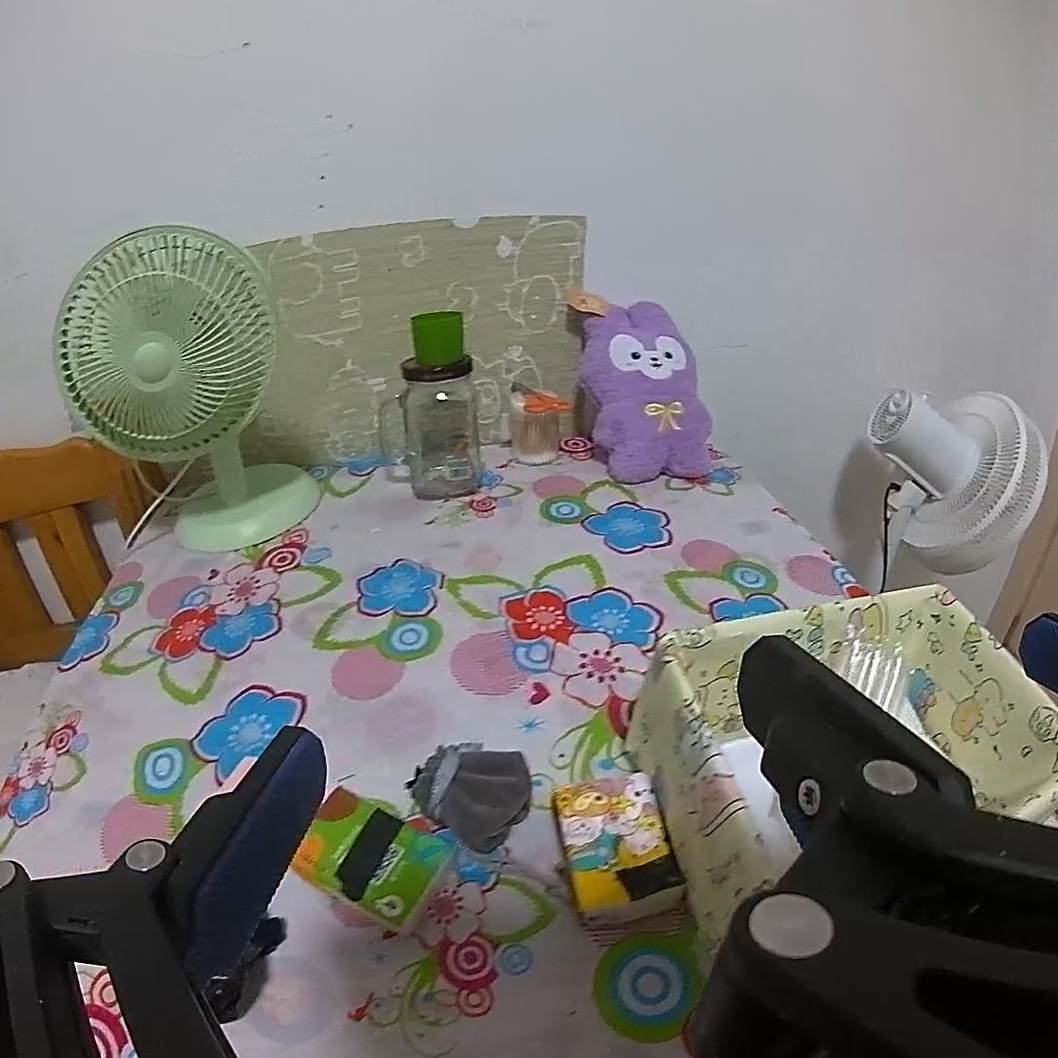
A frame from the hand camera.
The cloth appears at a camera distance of 49.7 cm.
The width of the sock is 5.6 cm.
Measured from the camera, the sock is 27.9 cm away.
